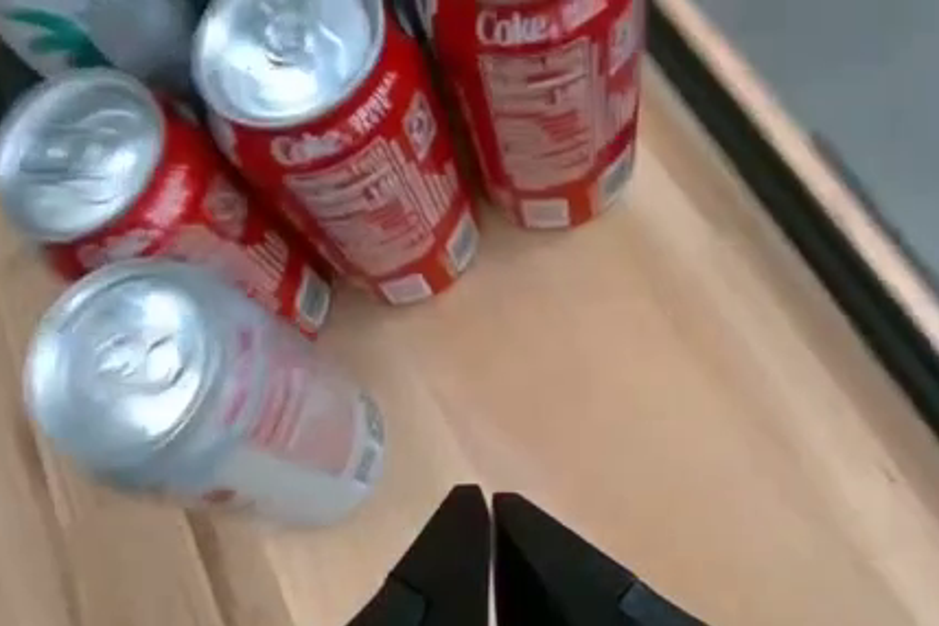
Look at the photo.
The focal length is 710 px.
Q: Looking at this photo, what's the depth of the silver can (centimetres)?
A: 17.0 centimeters
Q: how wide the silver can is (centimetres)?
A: 5.8 centimeters
